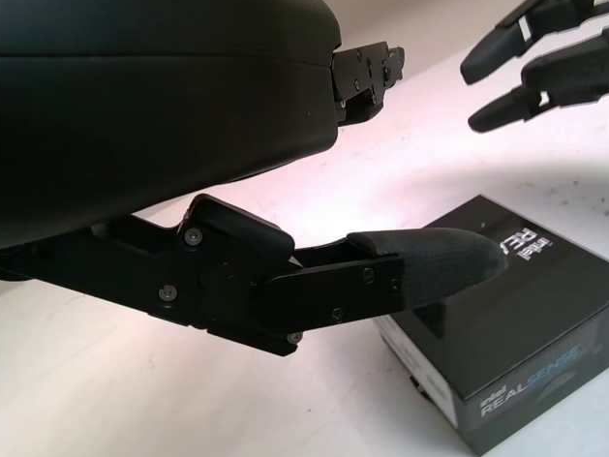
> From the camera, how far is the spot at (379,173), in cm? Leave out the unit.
34.7
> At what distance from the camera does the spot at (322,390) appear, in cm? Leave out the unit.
23.0
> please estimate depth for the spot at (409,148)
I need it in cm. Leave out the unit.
35.6
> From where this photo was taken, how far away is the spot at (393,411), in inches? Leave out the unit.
8.3
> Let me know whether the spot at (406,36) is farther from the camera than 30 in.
nope
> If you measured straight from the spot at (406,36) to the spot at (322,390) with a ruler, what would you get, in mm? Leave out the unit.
417
